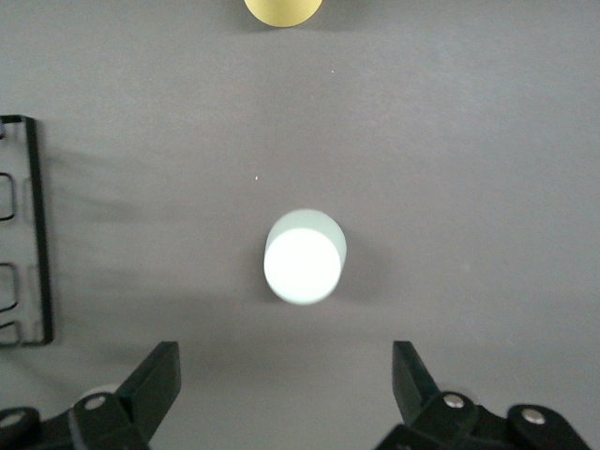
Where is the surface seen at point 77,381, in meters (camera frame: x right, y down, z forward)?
(-0.233, 0.160, 0.371)

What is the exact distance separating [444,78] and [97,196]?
0.348 meters

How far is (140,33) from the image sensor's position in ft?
1.106

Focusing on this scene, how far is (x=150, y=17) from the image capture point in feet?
1.100

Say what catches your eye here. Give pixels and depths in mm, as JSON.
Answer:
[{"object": "mint green cup", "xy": [304, 257], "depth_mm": 261}]

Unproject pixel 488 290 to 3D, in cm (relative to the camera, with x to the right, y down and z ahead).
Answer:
(17.9, 6.1, 34.6)

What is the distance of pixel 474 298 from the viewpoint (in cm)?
34.7

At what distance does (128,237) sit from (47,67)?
7.04 inches

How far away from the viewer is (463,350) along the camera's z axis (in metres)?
0.353

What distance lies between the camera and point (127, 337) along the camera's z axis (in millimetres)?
365

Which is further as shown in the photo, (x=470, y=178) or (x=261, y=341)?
(x=261, y=341)

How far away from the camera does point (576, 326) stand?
0.346m

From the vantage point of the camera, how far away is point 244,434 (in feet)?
1.213

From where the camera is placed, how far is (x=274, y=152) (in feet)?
1.122

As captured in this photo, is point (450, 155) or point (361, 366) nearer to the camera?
point (450, 155)

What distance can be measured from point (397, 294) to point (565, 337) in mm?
167

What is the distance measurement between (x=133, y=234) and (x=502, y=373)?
38.7 cm
